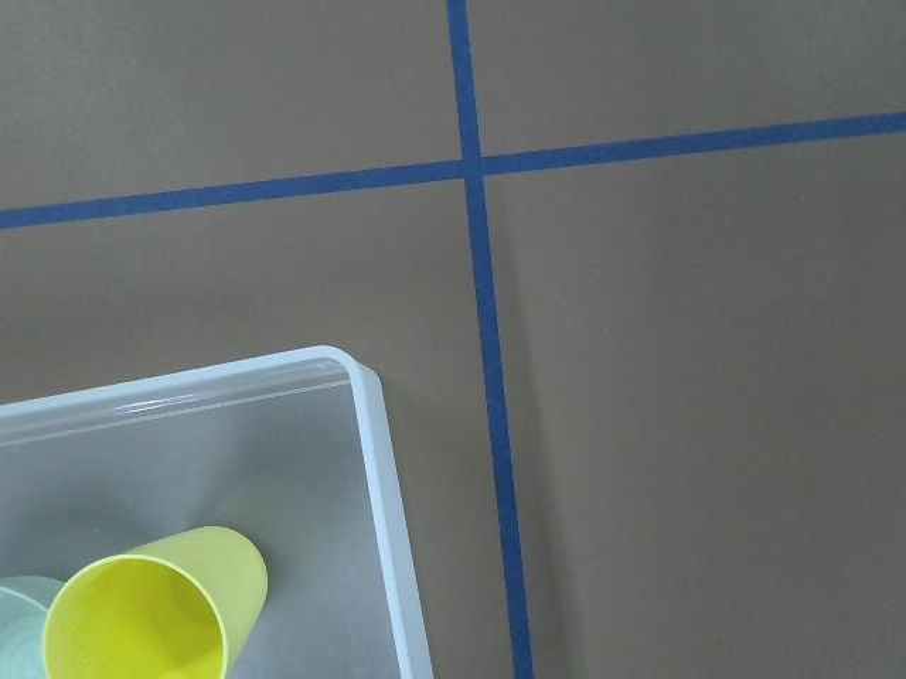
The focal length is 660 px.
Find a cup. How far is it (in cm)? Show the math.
Pixel: (149, 610)
Opposite edges: (51, 602), (264, 602)
Span in pixels = 264 − 51 = 213 px
Actual span ≈ 9.3 cm
Depth = focal length × actual span / span in pixels = 660 × 9.3 / 213 = 28.8 cm
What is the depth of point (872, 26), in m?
0.332
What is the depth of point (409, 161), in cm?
33.9
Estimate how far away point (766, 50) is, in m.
0.334
